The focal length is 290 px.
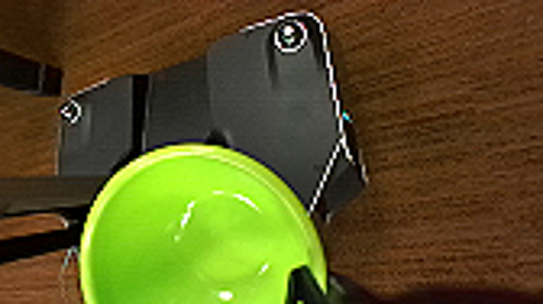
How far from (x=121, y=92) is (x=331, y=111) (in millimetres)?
466

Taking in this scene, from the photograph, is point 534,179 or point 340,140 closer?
point 340,140

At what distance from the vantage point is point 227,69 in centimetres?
54.0

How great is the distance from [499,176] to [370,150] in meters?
0.264

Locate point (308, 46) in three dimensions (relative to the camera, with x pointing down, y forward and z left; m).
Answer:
(-0.175, 0.486, -0.063)

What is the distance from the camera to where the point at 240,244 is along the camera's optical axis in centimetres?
16.7

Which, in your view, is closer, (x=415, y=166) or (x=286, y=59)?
(x=286, y=59)

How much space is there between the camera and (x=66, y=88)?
108.5 cm

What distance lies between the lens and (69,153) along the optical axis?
66.5 centimetres

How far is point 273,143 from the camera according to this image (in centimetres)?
47.8

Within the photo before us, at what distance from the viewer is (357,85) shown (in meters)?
0.659

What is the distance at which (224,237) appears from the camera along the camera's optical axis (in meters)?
0.169

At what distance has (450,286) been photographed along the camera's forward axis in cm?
64.4

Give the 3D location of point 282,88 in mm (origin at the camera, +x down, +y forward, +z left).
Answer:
(-106, 491, -20)

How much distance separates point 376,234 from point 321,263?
23.26 inches

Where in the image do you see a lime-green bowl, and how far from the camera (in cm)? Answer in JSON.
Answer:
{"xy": [202, 231], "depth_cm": 17.0}

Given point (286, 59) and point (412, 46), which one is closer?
point (286, 59)

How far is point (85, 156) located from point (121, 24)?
1.747ft
